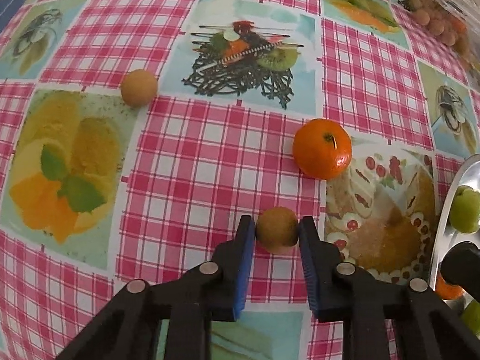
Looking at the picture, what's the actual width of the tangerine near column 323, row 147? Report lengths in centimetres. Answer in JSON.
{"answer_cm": 3.7}

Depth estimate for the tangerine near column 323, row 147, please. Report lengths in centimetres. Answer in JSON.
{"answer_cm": 13.7}

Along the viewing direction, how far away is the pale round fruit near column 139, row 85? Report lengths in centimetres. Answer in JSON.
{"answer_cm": 13.1}

